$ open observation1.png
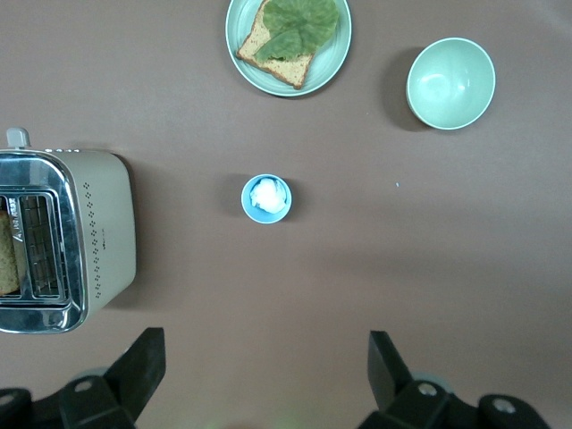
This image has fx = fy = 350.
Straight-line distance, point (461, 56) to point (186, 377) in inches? Going straight from point (461, 56) to point (186, 377) covers 30 in.
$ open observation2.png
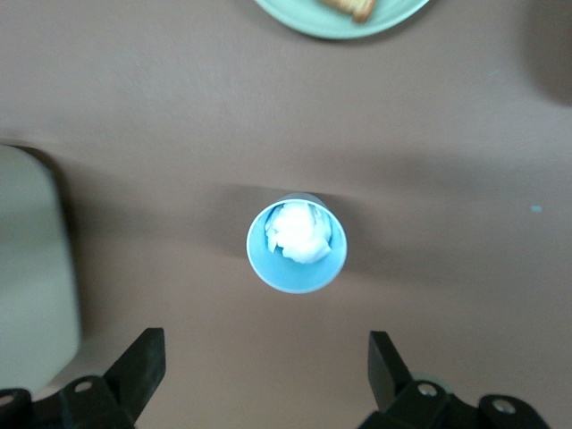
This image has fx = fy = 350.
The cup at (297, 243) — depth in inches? The cup at (297, 243) appears at a camera distance of 12 in.
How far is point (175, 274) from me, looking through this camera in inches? The estimated depth of point (175, 274) from the camera is 15 in.
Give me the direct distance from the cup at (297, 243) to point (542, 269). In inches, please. The direct distance between the cup at (297, 243) and point (542, 269) works out to 10 in.
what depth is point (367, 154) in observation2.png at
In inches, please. Point (367, 154) in observation2.png has a depth from the camera of 13 in.
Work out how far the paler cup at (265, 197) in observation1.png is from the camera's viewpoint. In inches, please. The range from the camera to the paler cup at (265, 197) in observation1.png is 23 in.
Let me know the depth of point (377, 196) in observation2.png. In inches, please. The camera is separated from point (377, 196) in observation2.png by 13 in.
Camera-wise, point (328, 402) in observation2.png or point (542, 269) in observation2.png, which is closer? Of point (542, 269) in observation2.png and point (328, 402) in observation2.png, the one nearer the lens is point (542, 269) in observation2.png.
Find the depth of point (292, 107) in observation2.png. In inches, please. Point (292, 107) in observation2.png lies at roughly 13 in from the camera.
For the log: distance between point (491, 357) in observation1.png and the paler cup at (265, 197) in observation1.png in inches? Measured point to point, point (491, 357) in observation1.png and the paler cup at (265, 197) in observation1.png are 21 in apart.
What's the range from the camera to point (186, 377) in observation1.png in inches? From where the picture was taken, point (186, 377) in observation1.png is about 27 in away.
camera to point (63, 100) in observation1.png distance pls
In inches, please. The depth of point (63, 100) in observation1.png is 23 in.
